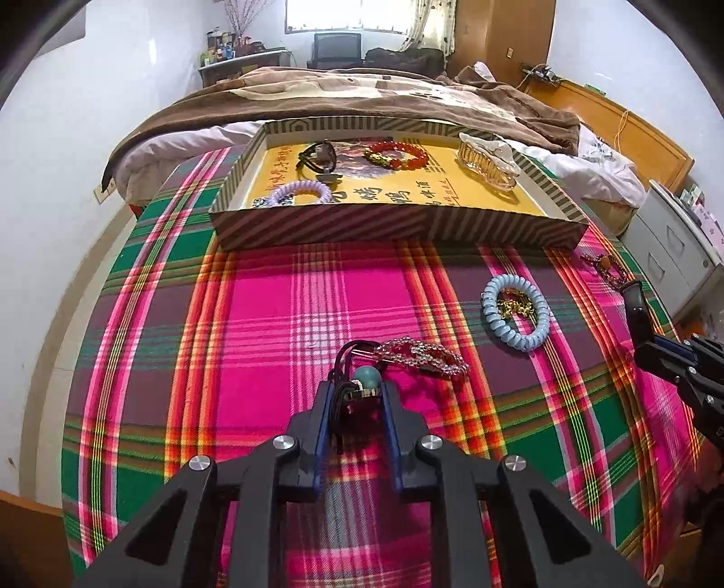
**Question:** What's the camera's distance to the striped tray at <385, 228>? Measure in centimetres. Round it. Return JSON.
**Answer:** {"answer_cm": 18}

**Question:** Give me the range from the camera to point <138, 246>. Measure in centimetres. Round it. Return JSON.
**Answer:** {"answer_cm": 19}

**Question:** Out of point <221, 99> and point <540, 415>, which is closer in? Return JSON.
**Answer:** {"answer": "point <540, 415>"}

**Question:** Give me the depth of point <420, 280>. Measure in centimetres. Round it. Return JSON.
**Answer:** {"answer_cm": 18}

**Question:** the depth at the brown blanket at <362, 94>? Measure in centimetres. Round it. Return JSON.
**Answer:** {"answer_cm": 72}

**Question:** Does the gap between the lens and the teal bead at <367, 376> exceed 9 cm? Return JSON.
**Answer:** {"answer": true}

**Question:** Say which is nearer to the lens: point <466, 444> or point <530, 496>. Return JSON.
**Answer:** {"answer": "point <530, 496>"}

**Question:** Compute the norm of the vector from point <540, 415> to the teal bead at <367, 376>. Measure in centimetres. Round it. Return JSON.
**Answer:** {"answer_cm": 10}

